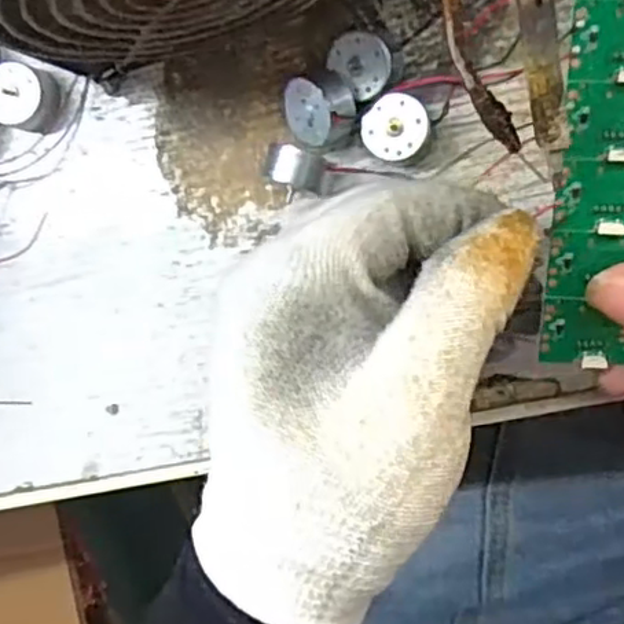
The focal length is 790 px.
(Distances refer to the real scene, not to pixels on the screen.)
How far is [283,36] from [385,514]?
0.585ft

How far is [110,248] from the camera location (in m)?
0.304

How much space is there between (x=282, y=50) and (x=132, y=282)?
10.3 cm

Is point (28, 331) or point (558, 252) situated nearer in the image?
point (558, 252)

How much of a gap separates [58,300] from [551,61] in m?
0.210

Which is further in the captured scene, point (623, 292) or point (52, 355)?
point (52, 355)

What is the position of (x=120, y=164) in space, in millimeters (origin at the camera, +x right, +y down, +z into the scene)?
(-72, -56, 300)

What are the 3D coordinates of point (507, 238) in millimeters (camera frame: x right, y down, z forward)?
(50, -19, 195)

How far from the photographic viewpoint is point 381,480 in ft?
0.620

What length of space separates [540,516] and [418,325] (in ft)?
0.789

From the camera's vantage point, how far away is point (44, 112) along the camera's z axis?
30.2 centimetres

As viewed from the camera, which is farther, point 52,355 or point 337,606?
point 52,355

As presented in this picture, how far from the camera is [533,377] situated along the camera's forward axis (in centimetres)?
27.2

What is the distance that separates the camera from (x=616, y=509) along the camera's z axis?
39.6 centimetres

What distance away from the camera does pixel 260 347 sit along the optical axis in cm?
19.2

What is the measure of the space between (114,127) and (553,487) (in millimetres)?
270

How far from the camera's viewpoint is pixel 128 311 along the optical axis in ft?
1.002

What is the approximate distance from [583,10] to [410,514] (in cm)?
13.1

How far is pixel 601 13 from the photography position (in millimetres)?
186

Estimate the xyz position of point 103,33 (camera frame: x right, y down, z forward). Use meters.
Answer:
(-0.065, -0.088, 0.249)

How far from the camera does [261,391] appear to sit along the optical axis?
0.191 m
